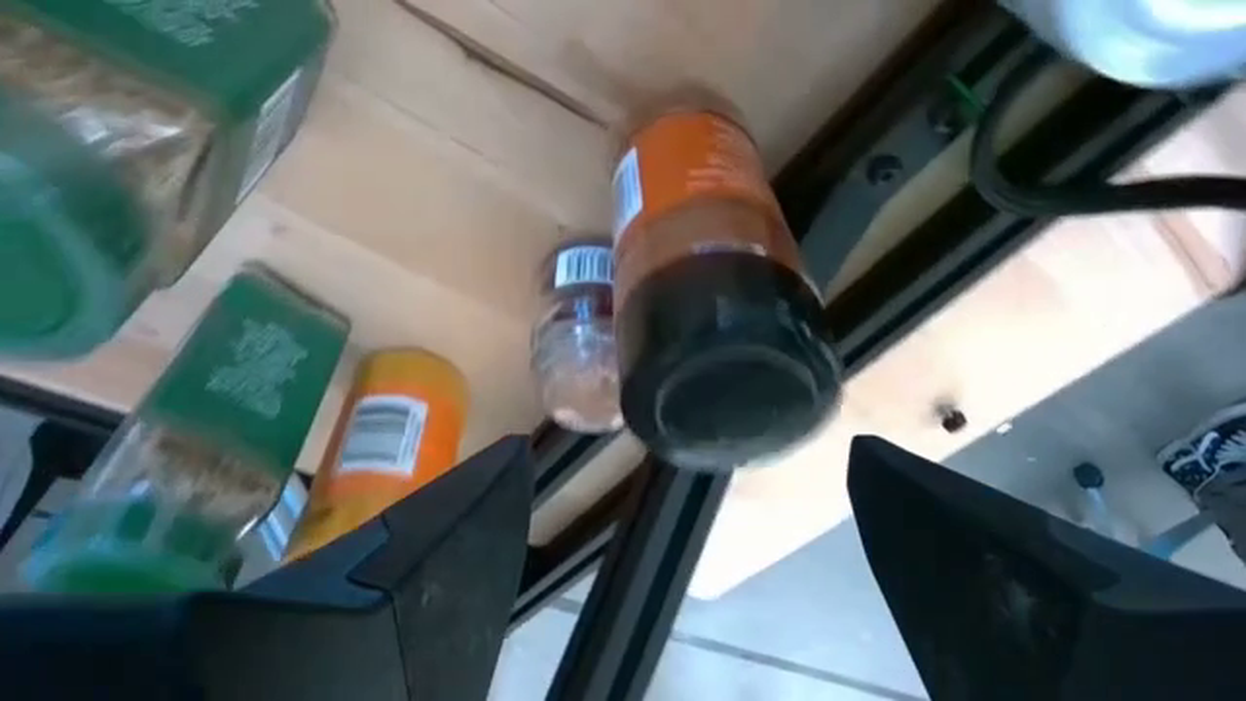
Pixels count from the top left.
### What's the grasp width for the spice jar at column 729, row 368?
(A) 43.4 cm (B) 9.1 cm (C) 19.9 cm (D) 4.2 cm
(D) 4.2 cm

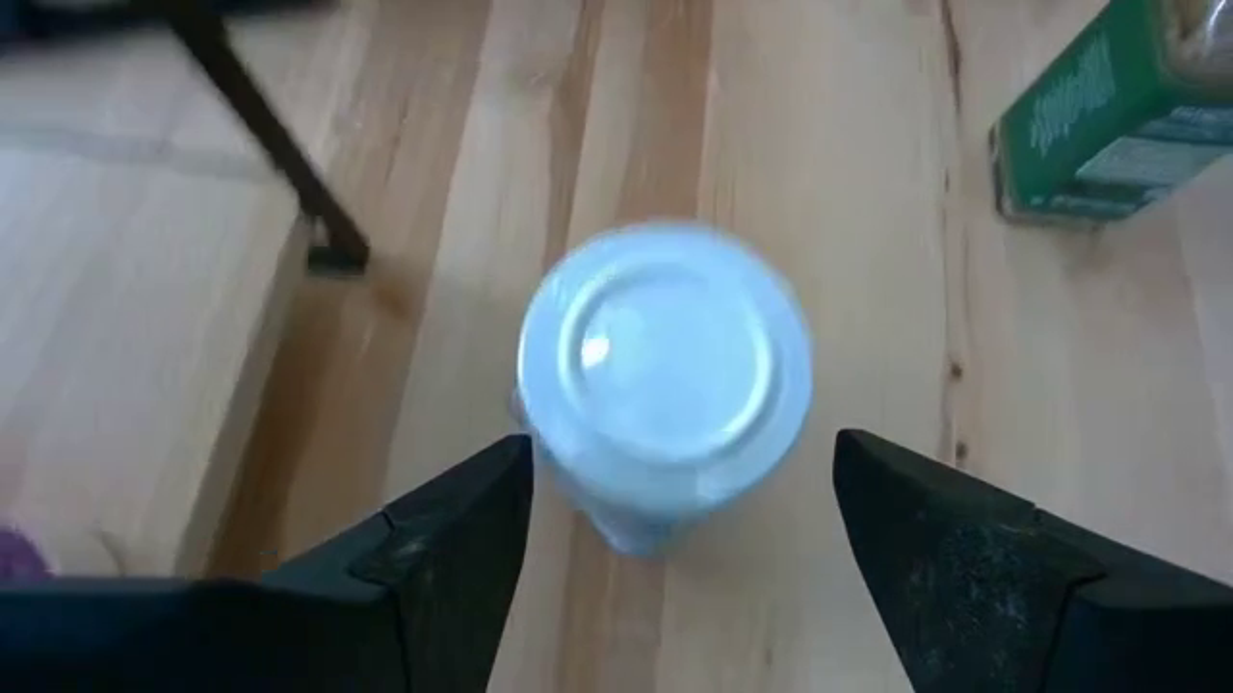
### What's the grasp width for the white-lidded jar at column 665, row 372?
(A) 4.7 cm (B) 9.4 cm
(A) 4.7 cm

